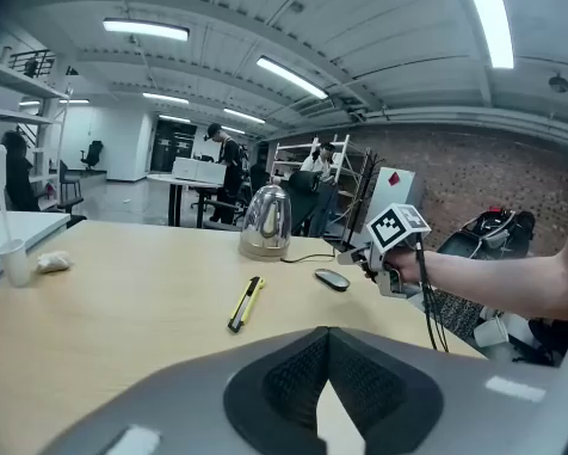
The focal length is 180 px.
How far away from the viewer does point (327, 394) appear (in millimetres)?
174

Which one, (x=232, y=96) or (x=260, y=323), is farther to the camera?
(x=232, y=96)

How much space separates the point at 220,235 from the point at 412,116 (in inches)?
122.51

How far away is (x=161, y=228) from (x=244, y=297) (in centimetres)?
46.1

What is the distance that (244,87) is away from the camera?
133.82 inches

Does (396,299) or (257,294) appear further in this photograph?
(396,299)

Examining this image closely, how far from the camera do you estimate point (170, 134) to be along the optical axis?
17.429 ft

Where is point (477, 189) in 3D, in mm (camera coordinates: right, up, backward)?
(2453, 572, -1486)

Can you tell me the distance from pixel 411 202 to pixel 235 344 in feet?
8.249

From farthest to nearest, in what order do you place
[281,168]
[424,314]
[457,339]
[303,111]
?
[281,168], [303,111], [424,314], [457,339]

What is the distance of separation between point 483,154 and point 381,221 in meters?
2.821

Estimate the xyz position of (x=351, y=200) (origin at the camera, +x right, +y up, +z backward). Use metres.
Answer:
(1.317, 0.565, -3.379)

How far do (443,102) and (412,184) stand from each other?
1.615 metres

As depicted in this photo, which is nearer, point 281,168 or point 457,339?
point 457,339

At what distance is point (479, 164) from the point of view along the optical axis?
1459 mm

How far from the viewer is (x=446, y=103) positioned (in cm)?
174.9

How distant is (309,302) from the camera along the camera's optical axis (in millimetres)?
371

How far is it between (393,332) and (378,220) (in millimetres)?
242

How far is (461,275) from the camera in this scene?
0.604 ft

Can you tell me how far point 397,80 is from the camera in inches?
74.52

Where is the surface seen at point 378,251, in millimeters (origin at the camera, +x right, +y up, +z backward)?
(163, -41, -280)

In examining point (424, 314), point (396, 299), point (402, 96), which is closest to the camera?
point (424, 314)

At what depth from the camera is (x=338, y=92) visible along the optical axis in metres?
2.853
